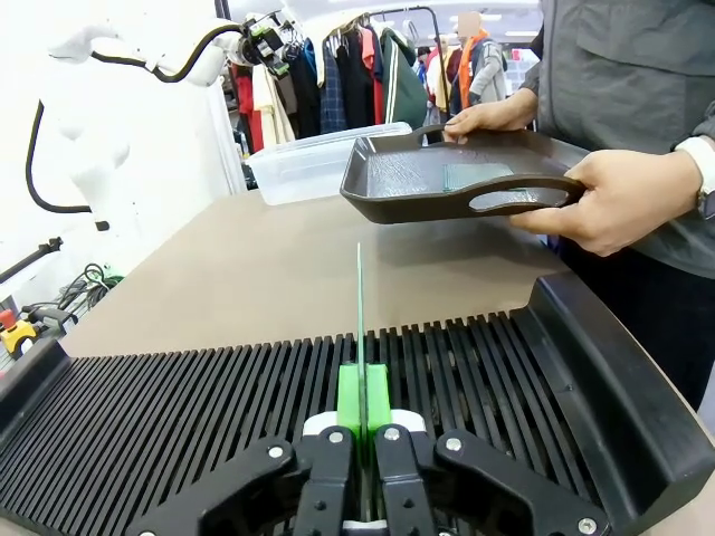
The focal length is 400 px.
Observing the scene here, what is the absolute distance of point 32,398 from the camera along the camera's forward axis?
258mm

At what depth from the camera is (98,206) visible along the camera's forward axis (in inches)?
32.42

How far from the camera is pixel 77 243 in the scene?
1289mm

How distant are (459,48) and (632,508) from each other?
12.378 feet

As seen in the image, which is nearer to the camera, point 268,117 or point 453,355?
point 453,355

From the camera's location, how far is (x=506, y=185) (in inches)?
12.34

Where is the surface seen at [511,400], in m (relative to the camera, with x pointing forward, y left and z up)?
(0.202, -0.083, -0.066)

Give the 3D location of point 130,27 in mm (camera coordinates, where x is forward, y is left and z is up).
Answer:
(717, 543, 598)

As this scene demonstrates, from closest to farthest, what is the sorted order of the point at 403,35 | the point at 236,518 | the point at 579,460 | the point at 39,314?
the point at 236,518
the point at 579,460
the point at 39,314
the point at 403,35

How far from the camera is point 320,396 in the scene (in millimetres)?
233

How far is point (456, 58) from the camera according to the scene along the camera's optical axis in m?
3.234

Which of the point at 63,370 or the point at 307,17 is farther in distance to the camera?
the point at 307,17

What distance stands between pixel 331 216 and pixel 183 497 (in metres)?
0.570

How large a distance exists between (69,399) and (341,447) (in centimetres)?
27.7

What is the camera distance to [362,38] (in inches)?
66.79

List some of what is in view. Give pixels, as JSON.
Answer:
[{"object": "PCB", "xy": [361, 324]}]

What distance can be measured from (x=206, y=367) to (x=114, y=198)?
77.8 cm

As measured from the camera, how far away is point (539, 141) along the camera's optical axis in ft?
1.673
